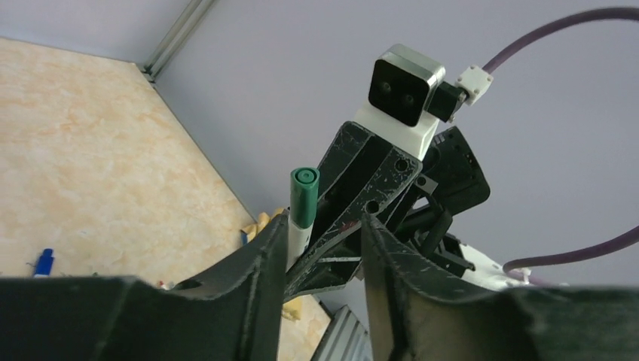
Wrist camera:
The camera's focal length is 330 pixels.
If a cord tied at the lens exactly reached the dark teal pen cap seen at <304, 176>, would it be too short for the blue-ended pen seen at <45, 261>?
yes

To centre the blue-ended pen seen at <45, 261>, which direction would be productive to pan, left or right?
left

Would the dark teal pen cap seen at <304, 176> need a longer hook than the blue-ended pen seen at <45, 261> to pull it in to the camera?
no

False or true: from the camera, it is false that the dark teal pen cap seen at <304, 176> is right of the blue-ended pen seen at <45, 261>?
false

